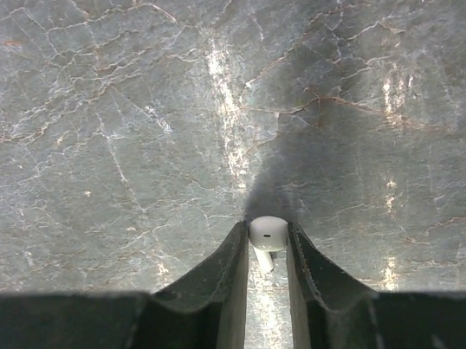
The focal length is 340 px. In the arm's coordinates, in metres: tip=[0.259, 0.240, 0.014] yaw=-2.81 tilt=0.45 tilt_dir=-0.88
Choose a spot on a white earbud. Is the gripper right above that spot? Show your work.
White earbud: pixel (268, 229)
Going straight down, the gripper lands at: (268, 230)
Gap right in the image ~ 0.000 m
Gap up in the image ~ 0.001 m
Image right, in the arm's axes = (cos(yaw), sin(yaw)) = (cos(-2.81), sin(-2.81)) = (-0.946, -0.326)
Image up, in the arm's axes = (-sin(yaw), cos(yaw)) = (0.326, -0.946)
Move = gap right * image right + gap up * image up = 0.000 * (-0.946, -0.326) + 0.001 * (0.326, -0.946) = (0.000, -0.001) m
Target = tip + move = (0.259, 0.240) + (0.000, -0.001) = (0.259, 0.239) m
Length of the move = sqrt(0.000**2 + (-0.001)**2) = 0.001 m
Lined up (within 0.02 m)? 0.001 < 0.02, so yes
